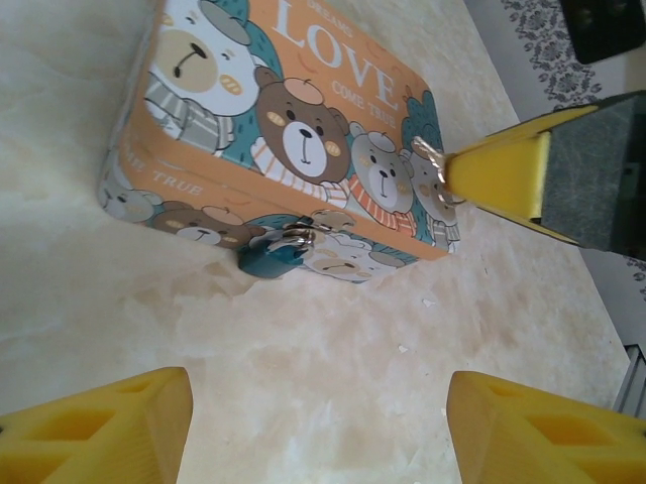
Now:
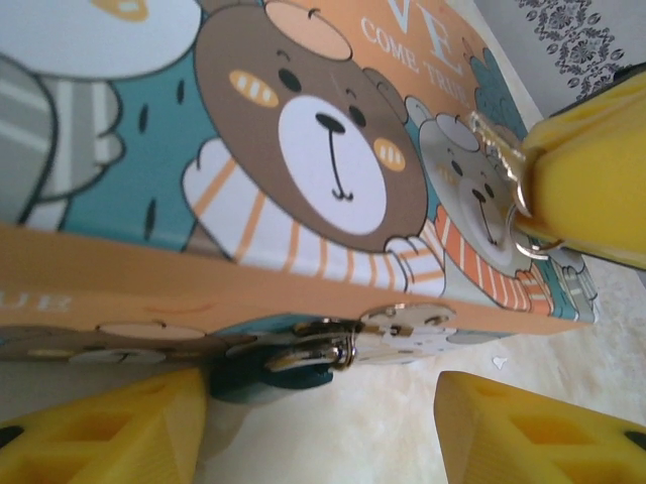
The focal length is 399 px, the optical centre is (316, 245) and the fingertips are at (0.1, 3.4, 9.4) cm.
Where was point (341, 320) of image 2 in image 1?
[305, 220]
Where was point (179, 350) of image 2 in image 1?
[228, 234]
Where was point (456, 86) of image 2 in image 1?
[389, 116]
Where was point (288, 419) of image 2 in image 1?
[277, 292]
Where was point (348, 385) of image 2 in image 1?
[315, 284]
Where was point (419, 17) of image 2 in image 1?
[373, 76]
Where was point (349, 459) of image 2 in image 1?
[309, 322]
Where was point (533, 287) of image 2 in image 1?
[403, 221]
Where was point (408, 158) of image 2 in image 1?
[342, 151]
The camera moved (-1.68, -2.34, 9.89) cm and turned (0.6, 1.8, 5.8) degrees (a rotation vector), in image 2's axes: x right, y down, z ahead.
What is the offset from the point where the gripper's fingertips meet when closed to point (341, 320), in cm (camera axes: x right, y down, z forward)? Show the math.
Match in image 1: (305, 220)
Lens distortion: small
Without the rotation = (305, 220) rotated by (-0.6, -1.8, -5.8) degrees = (290, 226)
Disparity in y = 226 - 320 = -94 px
Pixels from centre = 226 - 245 = -19 px
Depth = (focal length * move down - pixels from centre * move ahead) / disparity = (399 * (-2.34) - (-19) * 9.89) / (-94) = (-933.66 - (-187.91)) / (-94) = -745.75 / (-94) = 7.9 cm
Right of the camera = (x - centre x) * depth / focal length = (341 - 316) * 7.9 / 399 = 0.5 cm
Down from the camera = (y - centre y) * depth / focal length = (320 - 245) * 7.9 / 399 = 1.5 cm
Offset = (right, down, depth) - fingertips = (0.5, 1.5, 7.9) - (0.1, 3.4, 9.4) = (0.4, -1.9, -1.5) cm
Would the fingertips close on that exact spot? no
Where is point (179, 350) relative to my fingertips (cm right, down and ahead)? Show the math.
Match in image 1: (228, 234)
Lens distortion: small
Without the rotation = (228, 234) rotated by (-0.6, -1.8, -5.8) degrees = (214, 248)
Disparity in y = 248 - 350 = -102 px
Pixels from centre = 248 - 245 = 3 px
Depth = (focal length * move down - pixels from centre * move ahead) / disparity = (399 * (-2.34) - 3 * 9.89) / (-102) = (-933.66 - 29.67) / (-102) = -963.33 / (-102) = 9.4 cm
Right of the camera = (x - centre x) * depth / focal length = (179 - 316) * 9.4 / 399 = -3.2 cm
Down from the camera = (y - centre y) * depth / focal length = (350 - 245) * 9.4 / 399 = 2.5 cm
Offset = (right, down, depth) - fingertips = (-3.2, 2.5, 9.4) - (0.1, 3.4, 9.4) = (-3.3, -0.9, 0.0) cm
Would the fingertips close on that exact spot? maybe
